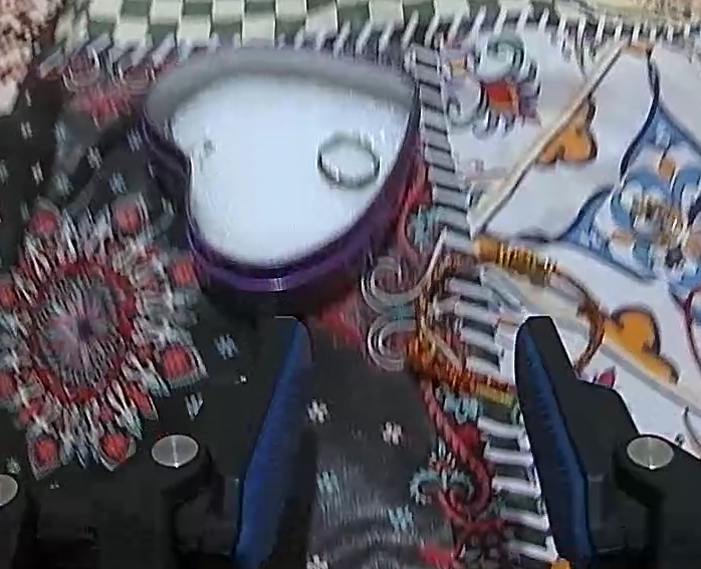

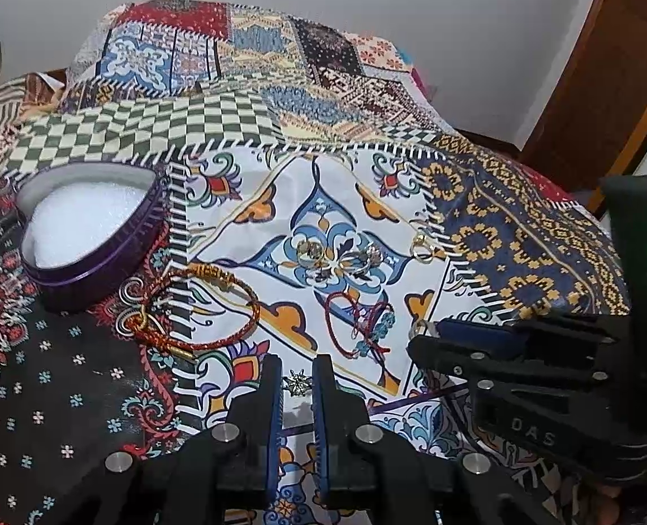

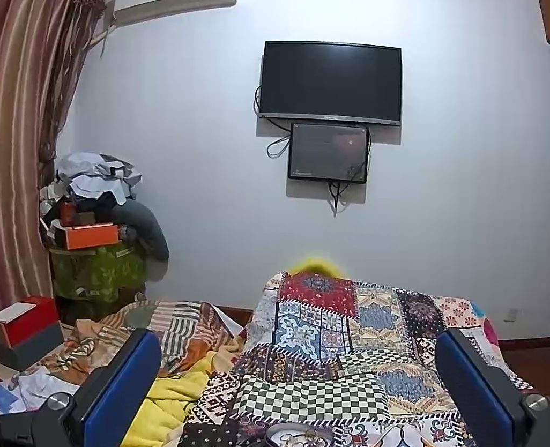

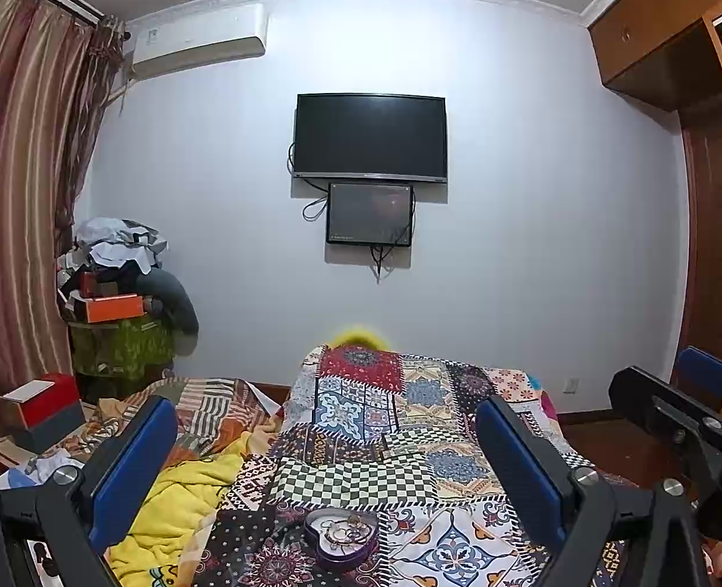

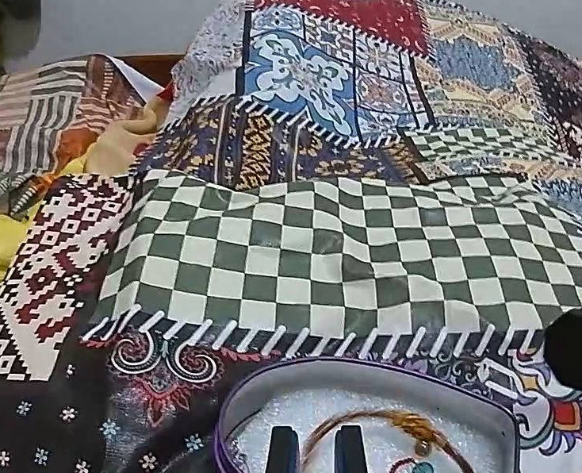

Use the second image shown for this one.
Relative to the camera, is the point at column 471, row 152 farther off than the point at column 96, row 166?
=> yep
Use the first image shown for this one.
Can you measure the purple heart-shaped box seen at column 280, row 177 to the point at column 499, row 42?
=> 11.7cm
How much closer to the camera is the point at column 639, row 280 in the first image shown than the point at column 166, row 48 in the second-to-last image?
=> 126.2cm
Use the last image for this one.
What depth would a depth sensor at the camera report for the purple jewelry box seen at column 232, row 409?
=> 14.4cm
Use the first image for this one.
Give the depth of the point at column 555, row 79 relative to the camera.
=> 23.8cm
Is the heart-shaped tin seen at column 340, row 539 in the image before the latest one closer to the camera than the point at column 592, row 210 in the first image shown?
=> nope
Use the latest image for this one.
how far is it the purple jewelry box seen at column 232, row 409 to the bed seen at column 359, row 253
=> 11.0cm
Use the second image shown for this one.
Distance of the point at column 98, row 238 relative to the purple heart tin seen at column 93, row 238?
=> 0.4cm
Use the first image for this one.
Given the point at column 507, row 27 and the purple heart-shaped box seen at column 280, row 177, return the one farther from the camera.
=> the point at column 507, row 27
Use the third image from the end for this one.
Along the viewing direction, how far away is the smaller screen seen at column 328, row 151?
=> 160.6cm
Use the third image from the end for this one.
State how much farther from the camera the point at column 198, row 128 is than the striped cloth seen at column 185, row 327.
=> 62.9cm
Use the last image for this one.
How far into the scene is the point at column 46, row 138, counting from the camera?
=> 72.1cm
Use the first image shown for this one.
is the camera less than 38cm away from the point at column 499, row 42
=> yep
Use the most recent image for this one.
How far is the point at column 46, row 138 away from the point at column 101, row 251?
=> 59.2cm
